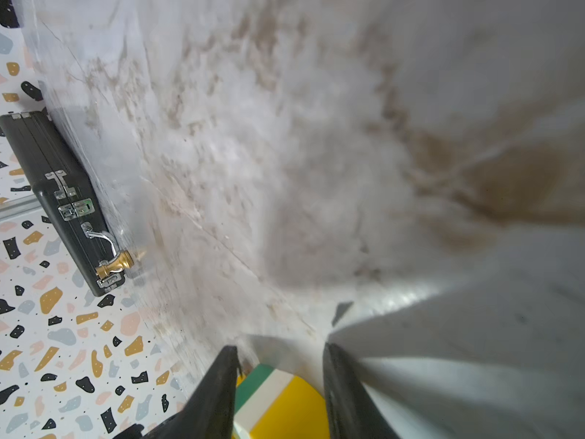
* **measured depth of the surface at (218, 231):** 12.4cm
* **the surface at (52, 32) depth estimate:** 19.7cm
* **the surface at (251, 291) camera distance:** 12.6cm
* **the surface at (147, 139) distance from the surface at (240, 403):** 14.6cm
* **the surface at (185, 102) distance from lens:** 10.0cm
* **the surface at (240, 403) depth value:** 12.6cm
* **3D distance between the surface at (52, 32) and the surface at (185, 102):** 21.2cm
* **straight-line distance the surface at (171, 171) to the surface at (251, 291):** 7.7cm
